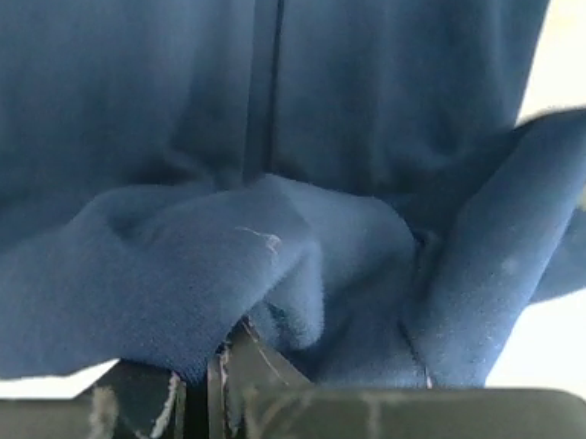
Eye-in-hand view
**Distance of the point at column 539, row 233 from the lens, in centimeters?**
16.6 cm

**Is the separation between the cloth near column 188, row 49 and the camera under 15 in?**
yes

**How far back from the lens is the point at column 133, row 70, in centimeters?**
19.4 cm

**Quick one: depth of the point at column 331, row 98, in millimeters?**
234 mm

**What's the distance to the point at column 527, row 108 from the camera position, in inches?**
11.7 in

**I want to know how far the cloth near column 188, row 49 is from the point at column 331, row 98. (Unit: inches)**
2.4 in

